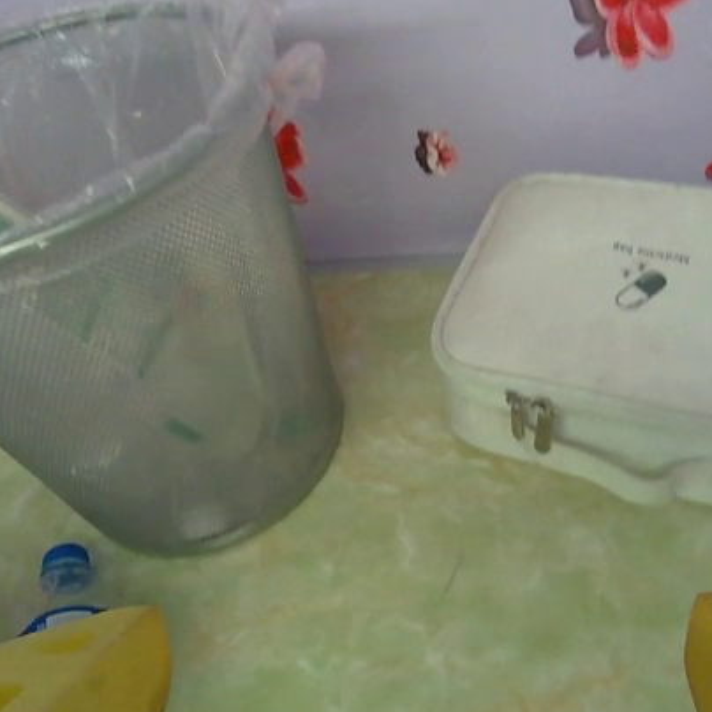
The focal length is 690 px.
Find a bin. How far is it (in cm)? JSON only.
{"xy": [74, 330], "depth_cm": 30.1}
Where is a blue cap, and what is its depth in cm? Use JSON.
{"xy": [66, 564], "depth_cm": 46.0}
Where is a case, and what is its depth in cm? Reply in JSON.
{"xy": [656, 339], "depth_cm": 42.9}
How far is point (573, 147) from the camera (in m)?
0.58
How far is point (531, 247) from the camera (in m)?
0.50
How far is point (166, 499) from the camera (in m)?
0.42
